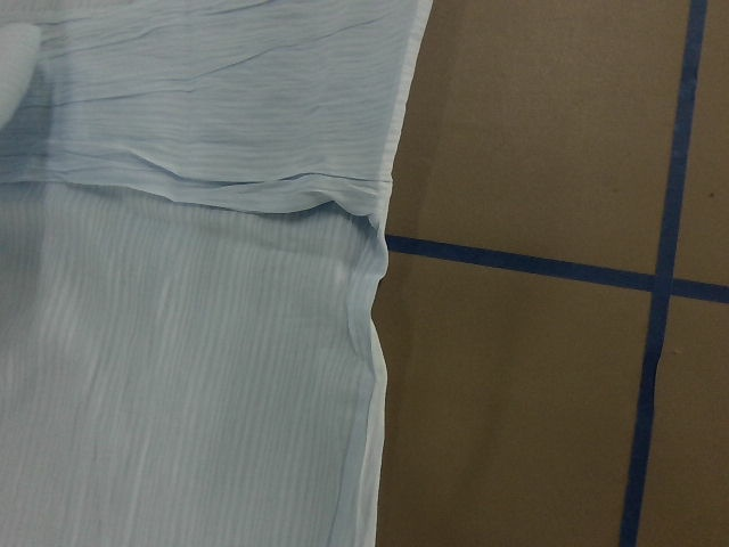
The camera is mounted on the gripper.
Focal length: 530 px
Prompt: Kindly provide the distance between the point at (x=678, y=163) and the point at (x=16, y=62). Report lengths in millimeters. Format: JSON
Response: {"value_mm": 415}

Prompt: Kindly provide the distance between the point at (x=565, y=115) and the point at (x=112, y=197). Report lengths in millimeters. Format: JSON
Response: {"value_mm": 283}

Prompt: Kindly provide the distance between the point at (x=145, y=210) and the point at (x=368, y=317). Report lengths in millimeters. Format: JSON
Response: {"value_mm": 156}

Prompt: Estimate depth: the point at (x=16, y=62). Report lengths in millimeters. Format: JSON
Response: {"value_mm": 337}

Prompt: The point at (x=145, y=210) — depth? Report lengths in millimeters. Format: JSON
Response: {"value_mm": 329}

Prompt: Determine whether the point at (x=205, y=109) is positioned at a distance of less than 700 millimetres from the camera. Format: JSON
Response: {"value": true}

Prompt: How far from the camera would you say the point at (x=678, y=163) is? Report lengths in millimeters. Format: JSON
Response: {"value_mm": 308}

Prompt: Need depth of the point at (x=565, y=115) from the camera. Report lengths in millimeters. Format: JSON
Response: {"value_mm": 316}

